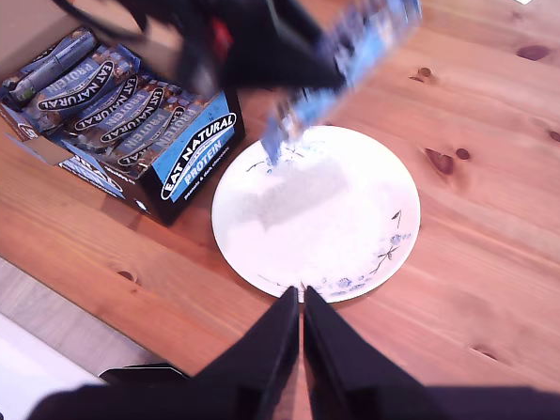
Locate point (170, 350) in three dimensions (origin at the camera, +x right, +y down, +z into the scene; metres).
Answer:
(-0.095, 0.123, 0.375)

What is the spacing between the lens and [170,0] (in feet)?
0.65

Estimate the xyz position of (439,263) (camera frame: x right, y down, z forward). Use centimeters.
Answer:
(14.9, 5.0, 39.4)

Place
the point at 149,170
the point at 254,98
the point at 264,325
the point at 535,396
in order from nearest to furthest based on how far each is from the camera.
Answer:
1. the point at 535,396
2. the point at 264,325
3. the point at 149,170
4. the point at 254,98

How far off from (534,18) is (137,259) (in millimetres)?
580

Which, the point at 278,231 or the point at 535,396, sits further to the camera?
the point at 278,231

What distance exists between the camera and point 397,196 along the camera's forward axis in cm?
40.7

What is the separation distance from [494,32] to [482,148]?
0.652ft

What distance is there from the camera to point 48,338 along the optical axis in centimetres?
38.9

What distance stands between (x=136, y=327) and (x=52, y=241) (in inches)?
5.39

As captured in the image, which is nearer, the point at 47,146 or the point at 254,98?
the point at 47,146

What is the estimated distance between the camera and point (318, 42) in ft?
0.80

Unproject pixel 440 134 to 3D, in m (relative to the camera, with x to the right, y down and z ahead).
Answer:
(0.179, -0.084, 0.470)

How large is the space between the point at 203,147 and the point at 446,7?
40.6 centimetres

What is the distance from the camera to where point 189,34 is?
222mm

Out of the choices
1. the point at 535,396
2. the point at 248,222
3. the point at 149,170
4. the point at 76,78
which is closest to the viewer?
the point at 535,396

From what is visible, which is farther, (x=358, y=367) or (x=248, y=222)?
(x=248, y=222)

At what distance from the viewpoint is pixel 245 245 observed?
40.4 centimetres

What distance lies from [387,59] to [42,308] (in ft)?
1.56

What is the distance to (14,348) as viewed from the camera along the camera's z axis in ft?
1.22

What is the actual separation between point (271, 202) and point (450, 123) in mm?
225

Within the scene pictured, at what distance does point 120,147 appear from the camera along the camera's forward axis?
0.44 metres

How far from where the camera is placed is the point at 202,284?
0.40 m
